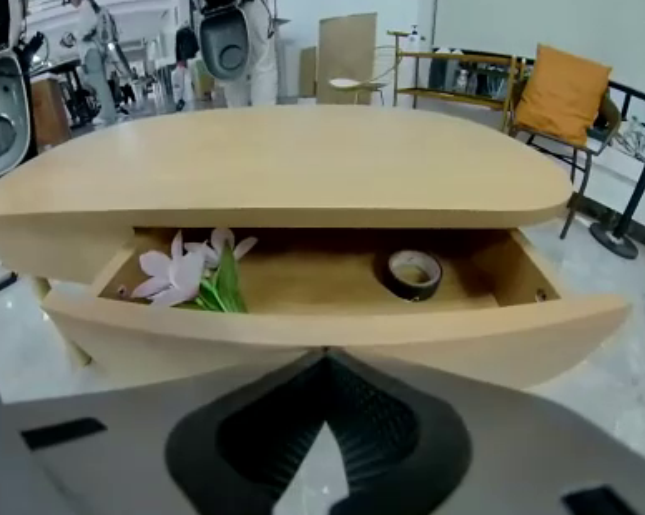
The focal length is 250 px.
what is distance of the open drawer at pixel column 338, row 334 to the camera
11.3cm
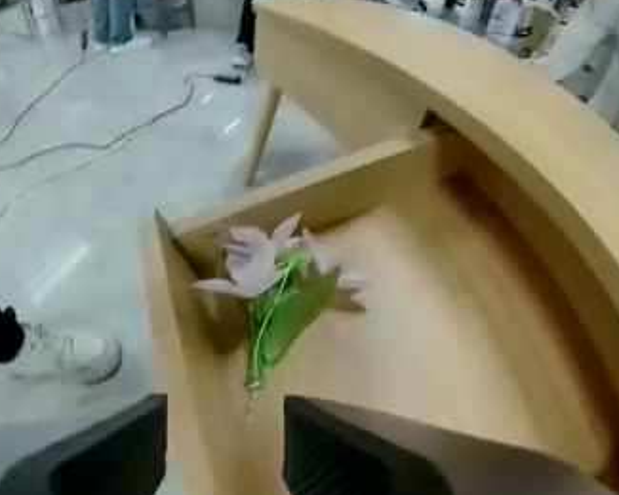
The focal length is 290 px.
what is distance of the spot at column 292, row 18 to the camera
32.0cm
